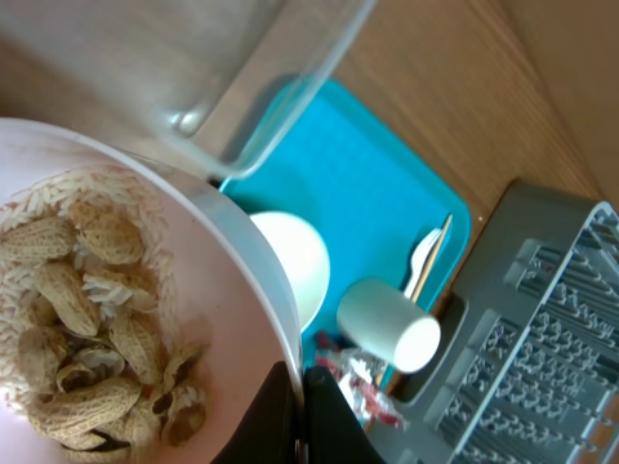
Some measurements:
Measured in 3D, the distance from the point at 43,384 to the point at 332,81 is 305 mm.
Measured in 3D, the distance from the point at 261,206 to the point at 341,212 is 87 mm.
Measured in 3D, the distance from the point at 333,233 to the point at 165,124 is 185 mm.
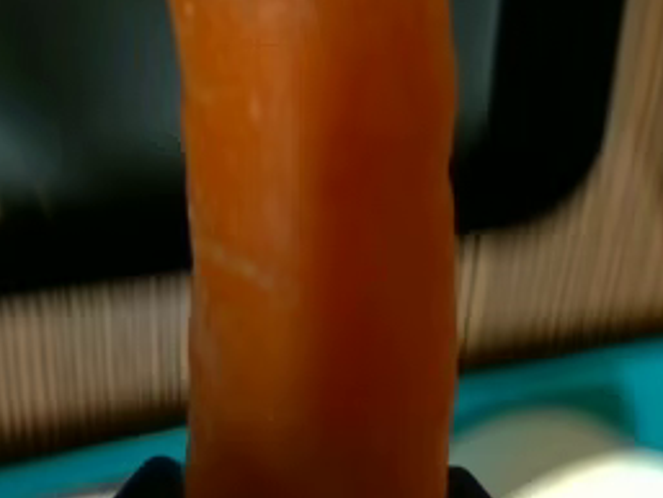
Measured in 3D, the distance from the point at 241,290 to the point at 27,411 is 188 mm.
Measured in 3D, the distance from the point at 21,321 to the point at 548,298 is 166 mm.
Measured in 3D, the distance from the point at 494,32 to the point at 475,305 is 90 mm.
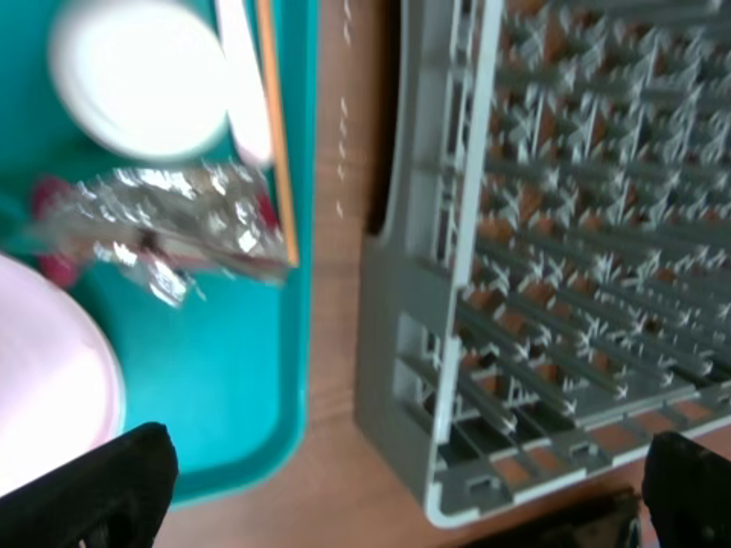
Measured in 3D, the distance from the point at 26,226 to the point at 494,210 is 273 mm.
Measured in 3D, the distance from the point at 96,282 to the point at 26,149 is 71 mm.
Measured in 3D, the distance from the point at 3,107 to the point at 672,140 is 445 mm.
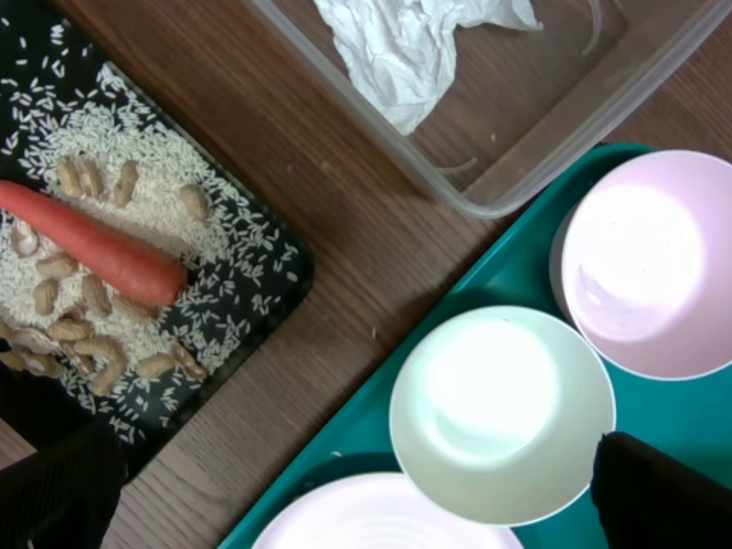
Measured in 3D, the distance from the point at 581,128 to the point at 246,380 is 231 mm.
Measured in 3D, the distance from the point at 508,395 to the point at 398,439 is 76 mm.
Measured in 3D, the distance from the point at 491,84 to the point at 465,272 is 113 mm.
